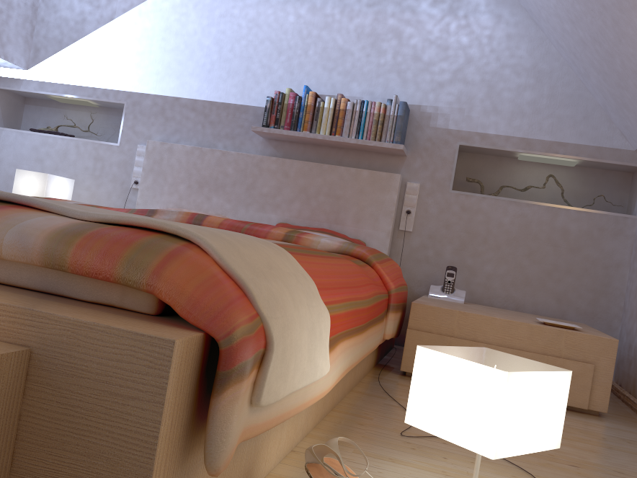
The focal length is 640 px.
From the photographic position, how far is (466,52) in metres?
3.76

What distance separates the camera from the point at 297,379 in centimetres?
121

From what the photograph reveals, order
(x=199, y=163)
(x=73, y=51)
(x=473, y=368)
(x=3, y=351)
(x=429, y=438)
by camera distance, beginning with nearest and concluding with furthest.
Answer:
1. (x=3, y=351)
2. (x=473, y=368)
3. (x=429, y=438)
4. (x=199, y=163)
5. (x=73, y=51)

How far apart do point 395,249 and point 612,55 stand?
1.54 metres

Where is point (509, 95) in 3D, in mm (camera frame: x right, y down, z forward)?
(1102, -829, 3689)

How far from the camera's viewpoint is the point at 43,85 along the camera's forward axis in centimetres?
441

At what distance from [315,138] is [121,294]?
281 cm

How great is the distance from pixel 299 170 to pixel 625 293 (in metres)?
1.96

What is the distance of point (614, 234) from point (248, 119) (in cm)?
227

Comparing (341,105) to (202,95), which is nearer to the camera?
(341,105)

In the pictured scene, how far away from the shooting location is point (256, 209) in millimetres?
3902

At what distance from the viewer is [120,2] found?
431cm

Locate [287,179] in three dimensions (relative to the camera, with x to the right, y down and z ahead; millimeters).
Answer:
(-190, -362, 3867)

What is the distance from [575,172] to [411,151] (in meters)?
1.01

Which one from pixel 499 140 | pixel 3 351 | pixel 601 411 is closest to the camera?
pixel 3 351

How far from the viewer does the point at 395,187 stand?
3.71 meters

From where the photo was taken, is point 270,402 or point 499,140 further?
point 499,140

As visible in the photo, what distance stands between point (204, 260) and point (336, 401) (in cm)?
122

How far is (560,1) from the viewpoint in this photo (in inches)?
124

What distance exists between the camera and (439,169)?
12.3 feet

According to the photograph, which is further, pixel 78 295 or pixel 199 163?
pixel 199 163

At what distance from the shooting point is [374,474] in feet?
4.94

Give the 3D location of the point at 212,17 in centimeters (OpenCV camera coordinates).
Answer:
(-69, -144, 414)
